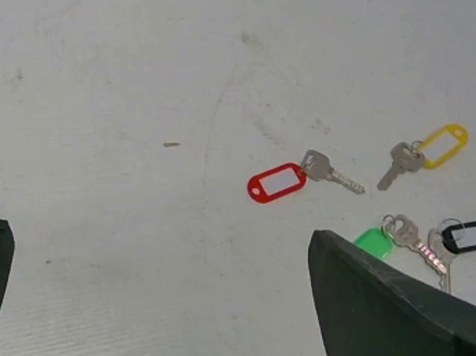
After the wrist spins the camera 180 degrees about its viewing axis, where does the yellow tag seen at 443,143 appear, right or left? Left
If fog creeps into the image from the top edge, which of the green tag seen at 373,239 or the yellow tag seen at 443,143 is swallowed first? The yellow tag
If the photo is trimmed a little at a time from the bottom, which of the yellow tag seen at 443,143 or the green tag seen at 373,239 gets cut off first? The green tag
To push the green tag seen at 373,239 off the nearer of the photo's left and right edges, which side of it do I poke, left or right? Left
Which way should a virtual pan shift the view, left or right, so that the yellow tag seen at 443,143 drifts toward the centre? Right
